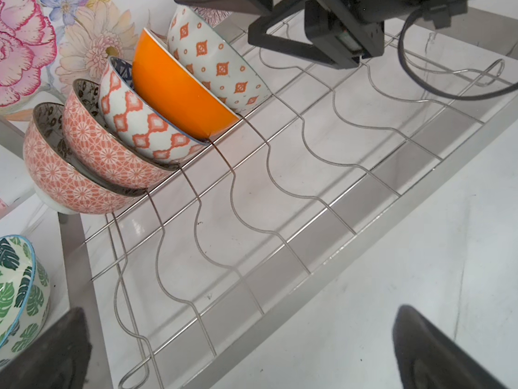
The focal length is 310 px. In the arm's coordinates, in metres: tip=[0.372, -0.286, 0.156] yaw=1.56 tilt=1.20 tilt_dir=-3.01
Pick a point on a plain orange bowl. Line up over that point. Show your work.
Plain orange bowl: pixel (178, 89)
Where the gripper would land: (322, 382)
Offset right in the image ≈ -0.064 m
Offset up in the image ≈ 0.165 m
Image right, in the arm's axes = (cos(yaw), sin(yaw)) = (cos(1.56), sin(1.56)) = (0.011, 1.000)
Image up, in the arm's axes = (-sin(yaw), cos(yaw)) = (-1.000, 0.011)
Move = offset right * image right + offset up * image up = -0.064 * (0.011, 1.000) + 0.165 * (-1.000, 0.011) = (-0.166, -0.062) m
New position = tip + move = (0.372, -0.286) + (-0.166, -0.062) = (0.206, -0.348) m
Distance to move = sqrt((-0.166)^2 + (-0.062)^2) = 0.177 m
Lined up already (within 0.02 m)? 0.177 >= 0.02, so no
